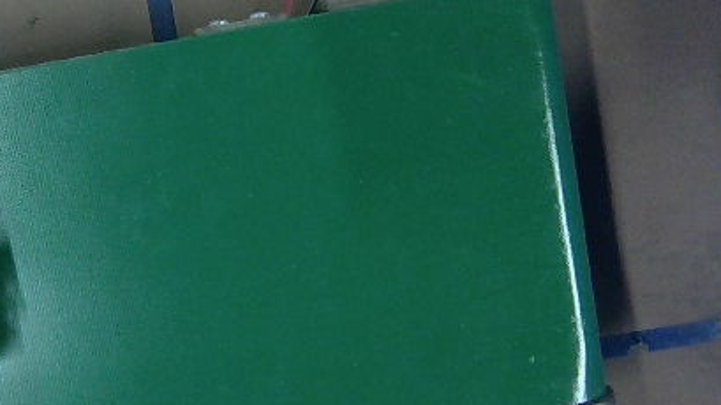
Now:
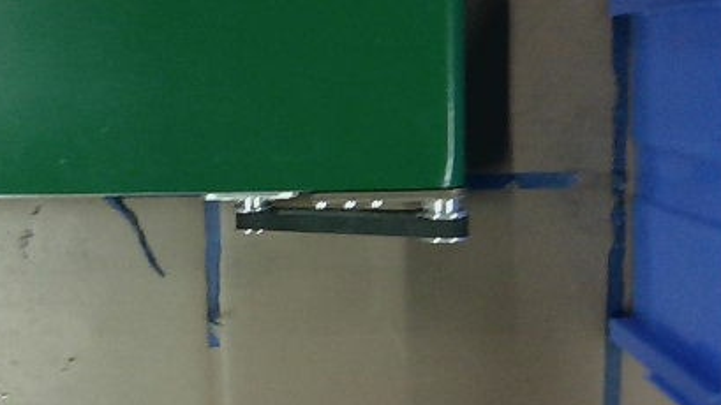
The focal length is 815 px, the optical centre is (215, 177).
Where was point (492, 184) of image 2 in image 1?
[612, 350]
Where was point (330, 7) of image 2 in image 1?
[386, 170]
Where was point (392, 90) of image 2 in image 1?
[492, 275]
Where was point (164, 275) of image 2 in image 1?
out of view
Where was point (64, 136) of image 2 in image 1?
[23, 404]
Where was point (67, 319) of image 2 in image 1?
out of view
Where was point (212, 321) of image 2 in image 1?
out of view
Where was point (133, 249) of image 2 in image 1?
out of view
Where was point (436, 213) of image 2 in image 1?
out of view
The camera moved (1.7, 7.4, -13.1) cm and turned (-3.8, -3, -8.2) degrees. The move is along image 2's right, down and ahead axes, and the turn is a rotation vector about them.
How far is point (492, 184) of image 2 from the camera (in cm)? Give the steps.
In image 1: (612, 350)
Lens distortion: small
With the camera's turn undone = (612, 350) rotated by (3.8, 3, 8.2) degrees = (634, 356)
Parallax in y = 356 - 184 = 172 px
Pixels from centre = 356 - 177 = 179 px
Depth = (focal length * move down - pixels from centre * move ahead) / parallax = (815 * 7.4 - 179 * (-13.1)) / 172 = (6031 - (-2344.9)) / 172 = 8375.9 / 172 = 48.7 cm
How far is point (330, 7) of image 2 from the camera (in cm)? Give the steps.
In image 1: (386, 170)
Lens distortion: small
With the camera's turn undone = (386, 170) rotated by (3.8, 3, 8.2) degrees = (434, 144)
Parallax in y = 144 - 7 = 137 px
Pixels from centre = 144 - 177 = -33 px
Depth = (focal length * move down - pixels from centre * move ahead) / parallax = (815 * 7.4 - (-33) * (-13.1)) / 137 = (6031 - 432.3) / 137 = 5598.7 / 137 = 40.9 cm
